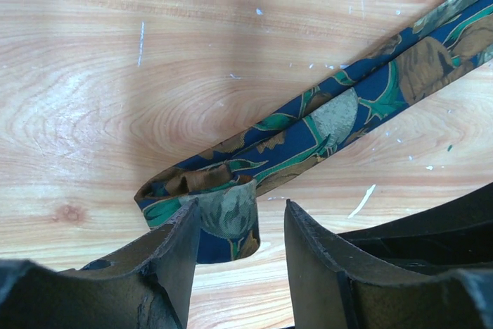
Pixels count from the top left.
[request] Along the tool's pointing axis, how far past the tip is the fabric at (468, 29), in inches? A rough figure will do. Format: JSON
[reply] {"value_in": 6}
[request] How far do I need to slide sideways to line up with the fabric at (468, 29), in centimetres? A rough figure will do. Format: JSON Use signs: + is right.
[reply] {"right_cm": 17}
